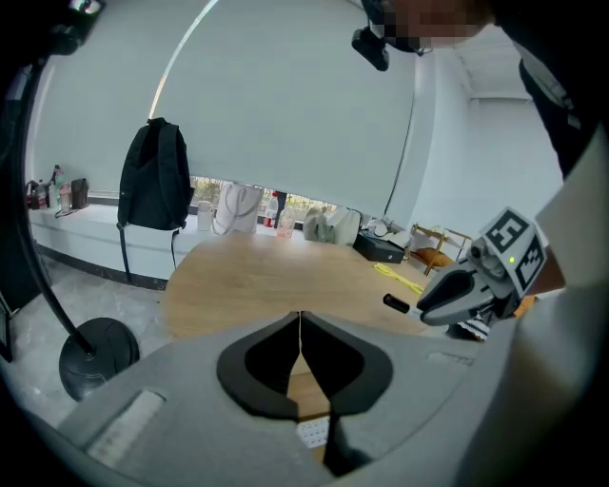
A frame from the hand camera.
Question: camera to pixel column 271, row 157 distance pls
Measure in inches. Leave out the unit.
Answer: 28.6

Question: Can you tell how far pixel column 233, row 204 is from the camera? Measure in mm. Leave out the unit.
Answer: 630

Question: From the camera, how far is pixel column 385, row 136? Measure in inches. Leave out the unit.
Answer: 34.9

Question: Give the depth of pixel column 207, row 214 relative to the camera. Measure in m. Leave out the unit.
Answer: 0.603

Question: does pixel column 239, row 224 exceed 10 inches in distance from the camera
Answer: Yes.

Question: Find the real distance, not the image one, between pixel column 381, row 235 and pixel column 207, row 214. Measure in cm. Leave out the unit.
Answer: 112.3

